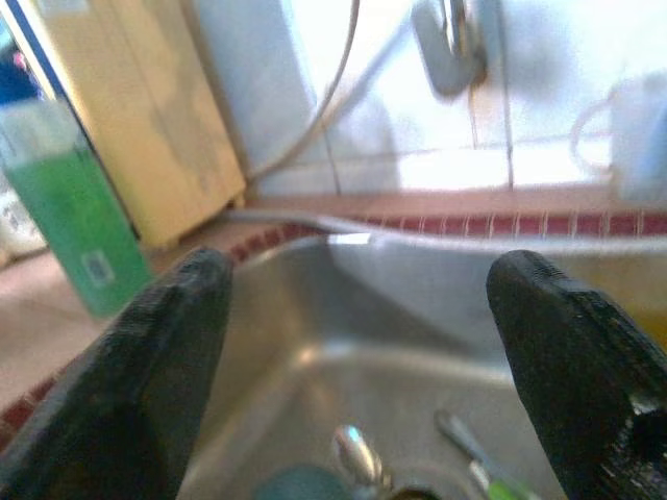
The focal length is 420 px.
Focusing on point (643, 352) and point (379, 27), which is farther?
point (379, 27)

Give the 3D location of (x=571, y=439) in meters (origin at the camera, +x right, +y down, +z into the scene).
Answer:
(0.040, 0.033, 0.071)

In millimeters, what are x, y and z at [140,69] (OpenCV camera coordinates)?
(-182, -165, 395)

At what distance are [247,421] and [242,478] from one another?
0.168ft

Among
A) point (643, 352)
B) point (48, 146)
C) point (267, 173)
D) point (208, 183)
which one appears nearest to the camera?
point (643, 352)

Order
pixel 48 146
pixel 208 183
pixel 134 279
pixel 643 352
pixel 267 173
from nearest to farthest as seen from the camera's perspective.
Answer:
pixel 643 352 < pixel 48 146 < pixel 134 279 < pixel 208 183 < pixel 267 173

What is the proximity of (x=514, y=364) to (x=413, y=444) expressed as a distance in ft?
0.98

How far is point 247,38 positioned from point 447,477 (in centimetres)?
45.7

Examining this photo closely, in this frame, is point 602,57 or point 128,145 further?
point 128,145

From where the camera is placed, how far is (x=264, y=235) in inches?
16.90

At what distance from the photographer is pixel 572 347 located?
70 millimetres

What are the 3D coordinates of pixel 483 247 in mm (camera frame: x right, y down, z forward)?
(111, 2, 312)

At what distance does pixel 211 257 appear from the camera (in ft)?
0.31

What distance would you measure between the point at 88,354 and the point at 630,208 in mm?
334

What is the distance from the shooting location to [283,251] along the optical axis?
41.6 centimetres

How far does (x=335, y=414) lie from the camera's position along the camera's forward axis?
40.2cm

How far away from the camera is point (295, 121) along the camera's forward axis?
0.47m

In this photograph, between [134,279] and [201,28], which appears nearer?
[134,279]

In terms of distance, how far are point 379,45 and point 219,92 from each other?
8.32 inches

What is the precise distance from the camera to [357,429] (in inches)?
14.84

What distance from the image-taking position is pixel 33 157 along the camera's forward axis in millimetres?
296

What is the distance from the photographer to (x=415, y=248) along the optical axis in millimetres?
356

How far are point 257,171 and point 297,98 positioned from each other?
0.11 m
